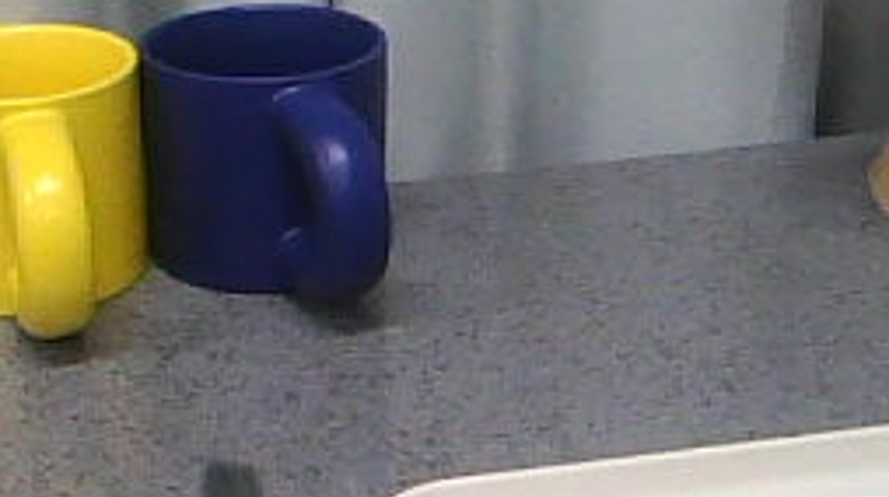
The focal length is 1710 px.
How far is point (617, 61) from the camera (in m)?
0.69
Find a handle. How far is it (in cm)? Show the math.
Position in the image: (54, 278)
Edge pixels: (37, 110), (59, 333)
Size in pixels = sqrt((59 - 37)^2 + (333 - 110)^2) = 224 px
Physical size ≈ 7.3 cm
Depth = focal length * physical size / size in pixels = 1710 * 7.3 / 224 = 55.7 cm
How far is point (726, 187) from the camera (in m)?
0.67
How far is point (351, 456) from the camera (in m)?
0.50
